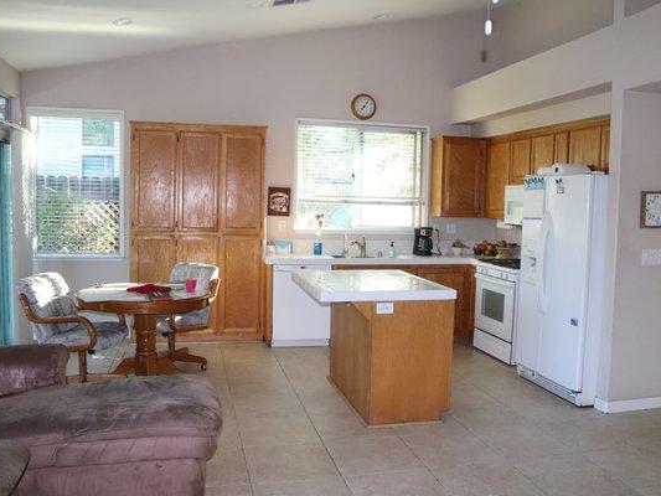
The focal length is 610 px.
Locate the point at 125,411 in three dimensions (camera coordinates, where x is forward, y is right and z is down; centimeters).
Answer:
(280, -94, 75)

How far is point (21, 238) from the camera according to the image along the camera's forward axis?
5571 millimetres

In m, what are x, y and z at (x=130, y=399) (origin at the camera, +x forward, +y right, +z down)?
(2.95, -0.96, 0.73)

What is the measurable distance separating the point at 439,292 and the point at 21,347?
2484 millimetres

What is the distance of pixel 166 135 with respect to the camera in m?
5.98

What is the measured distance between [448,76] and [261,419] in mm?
4593

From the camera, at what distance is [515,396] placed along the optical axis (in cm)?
469

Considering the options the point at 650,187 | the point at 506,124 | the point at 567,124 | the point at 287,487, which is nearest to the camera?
the point at 287,487

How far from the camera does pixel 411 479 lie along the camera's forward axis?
3253 millimetres

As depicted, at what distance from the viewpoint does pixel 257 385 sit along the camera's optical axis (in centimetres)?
487

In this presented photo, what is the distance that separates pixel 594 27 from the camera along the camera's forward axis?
5.55 m

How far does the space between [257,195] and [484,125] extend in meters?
2.69

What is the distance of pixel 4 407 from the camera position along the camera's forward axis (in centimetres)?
284

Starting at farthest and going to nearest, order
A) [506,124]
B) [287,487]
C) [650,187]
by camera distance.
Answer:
[506,124] → [650,187] → [287,487]

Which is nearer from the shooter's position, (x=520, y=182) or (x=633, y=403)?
(x=633, y=403)

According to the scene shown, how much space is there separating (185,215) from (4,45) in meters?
2.10

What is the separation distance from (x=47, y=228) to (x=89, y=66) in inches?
66.8

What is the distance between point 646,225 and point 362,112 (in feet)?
10.9

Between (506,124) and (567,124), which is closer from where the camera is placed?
(567,124)

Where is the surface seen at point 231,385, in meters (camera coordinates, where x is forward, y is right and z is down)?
(4.86, -0.79, 1.09)

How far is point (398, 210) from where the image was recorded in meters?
7.01

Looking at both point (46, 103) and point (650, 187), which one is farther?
point (46, 103)

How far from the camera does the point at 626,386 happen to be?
14.5 feet
